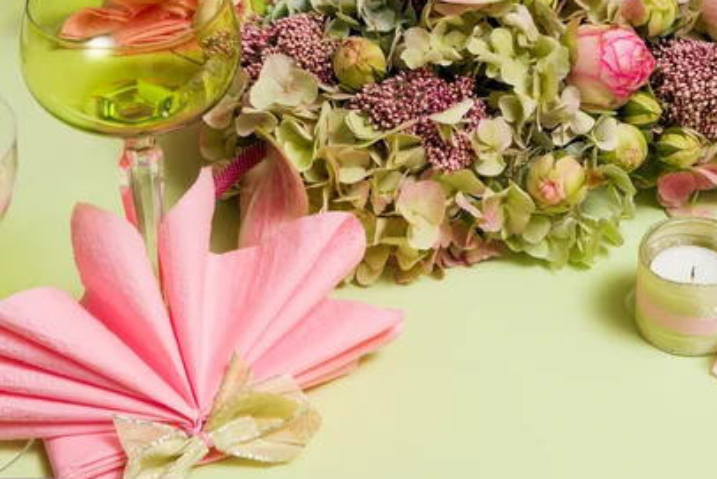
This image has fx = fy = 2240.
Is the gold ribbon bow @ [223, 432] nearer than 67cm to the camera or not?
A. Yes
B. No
B
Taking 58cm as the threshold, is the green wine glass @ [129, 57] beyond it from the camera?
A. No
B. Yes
B
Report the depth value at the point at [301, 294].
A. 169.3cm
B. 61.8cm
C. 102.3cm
C
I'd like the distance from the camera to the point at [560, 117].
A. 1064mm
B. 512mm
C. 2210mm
A
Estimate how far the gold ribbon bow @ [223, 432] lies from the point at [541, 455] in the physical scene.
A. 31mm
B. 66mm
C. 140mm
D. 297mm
C
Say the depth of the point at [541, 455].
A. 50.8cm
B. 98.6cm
B
